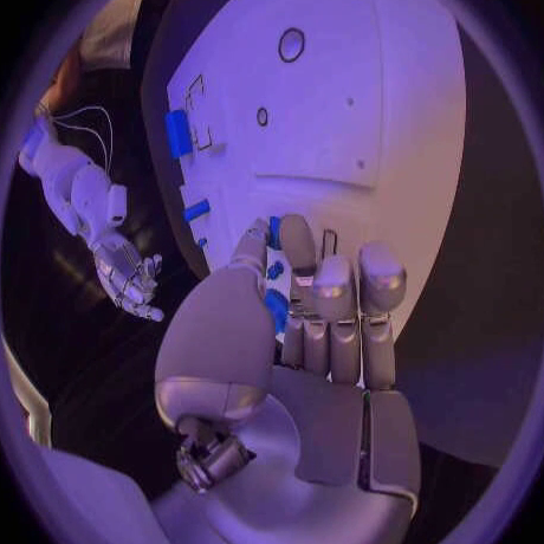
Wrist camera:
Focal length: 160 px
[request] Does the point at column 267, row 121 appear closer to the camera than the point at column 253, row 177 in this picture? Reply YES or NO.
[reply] YES.
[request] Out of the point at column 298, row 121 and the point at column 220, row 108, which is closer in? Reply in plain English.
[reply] The point at column 298, row 121 is nearer the lens.
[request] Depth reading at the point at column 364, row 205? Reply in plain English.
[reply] Roughly 9.2 centimetres from the viewpoint.
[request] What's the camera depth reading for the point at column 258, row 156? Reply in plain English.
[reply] Its depth is about 13.0 centimetres.
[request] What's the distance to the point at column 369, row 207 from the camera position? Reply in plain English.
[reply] Depth: 9.0 centimetres.
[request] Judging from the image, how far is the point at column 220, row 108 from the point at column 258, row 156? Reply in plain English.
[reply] Straight line: 7.3 centimetres.
